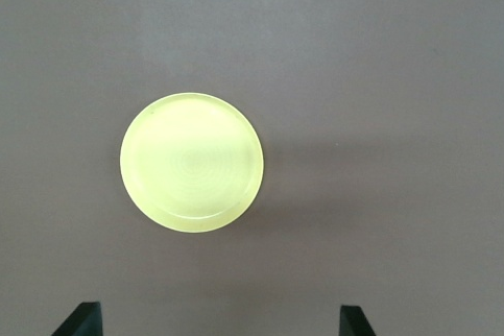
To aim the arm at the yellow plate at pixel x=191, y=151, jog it 6 cm left and 4 cm up.
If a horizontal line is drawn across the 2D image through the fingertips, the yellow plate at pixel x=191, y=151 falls above it.
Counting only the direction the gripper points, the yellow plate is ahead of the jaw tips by 38 cm.
